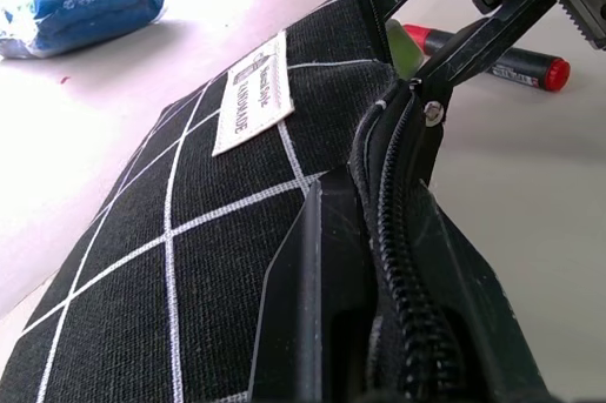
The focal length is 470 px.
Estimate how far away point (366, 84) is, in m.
0.119
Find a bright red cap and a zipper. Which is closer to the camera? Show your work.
Bright red cap: at (558, 72), depth ≈ 23.4 cm
Zipper: at (414, 311), depth ≈ 6.2 cm
Compare the depths: 6.2 < 23.4
Closer to the camera: zipper
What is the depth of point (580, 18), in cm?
16.0
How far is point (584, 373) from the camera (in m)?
0.127
